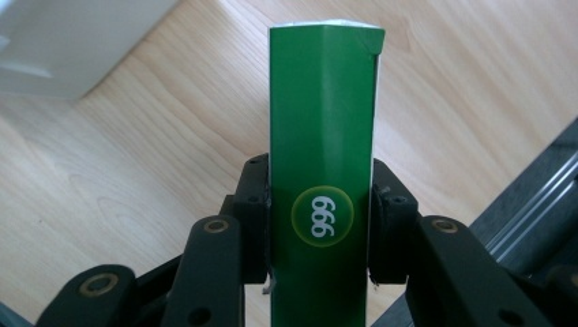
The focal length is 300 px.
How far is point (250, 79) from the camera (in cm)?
25.5
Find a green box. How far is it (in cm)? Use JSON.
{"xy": [326, 52], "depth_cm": 7.6}
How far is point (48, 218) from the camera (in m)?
0.253
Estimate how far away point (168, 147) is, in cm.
25.6
